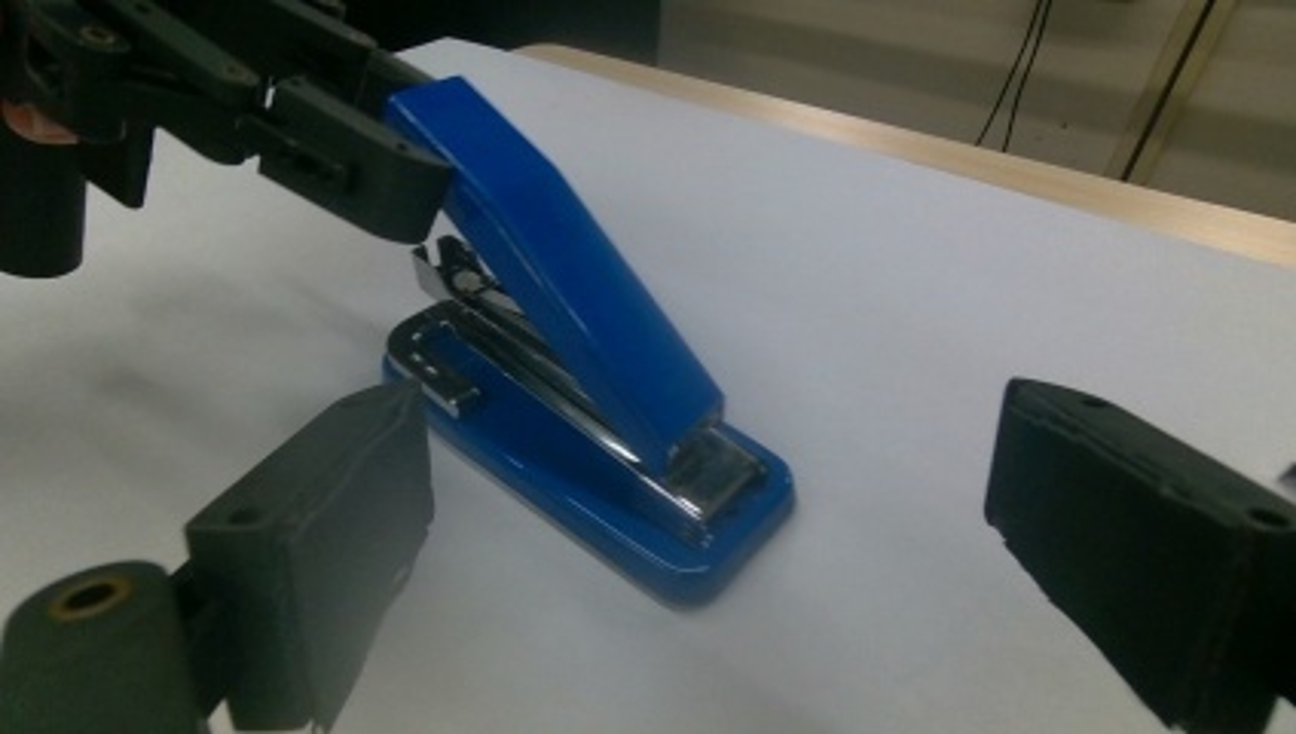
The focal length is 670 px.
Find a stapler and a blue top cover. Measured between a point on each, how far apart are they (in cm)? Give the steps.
Stapler: pixel (527, 304), depth ≈ 15.9 cm
Blue top cover: pixel (521, 215), depth ≈ 15.6 cm
Gap in the image plane ≈ 2.1 cm
Depth gap = 15.9 - 15.6 = 0.3 cm
Straight-line distance = √(gap in the image plane² + depth gap²) = √(2.1² + 0.3²) = 2.1 cm
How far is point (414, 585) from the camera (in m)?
0.16
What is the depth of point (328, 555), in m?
0.06
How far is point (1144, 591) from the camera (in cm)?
7.0
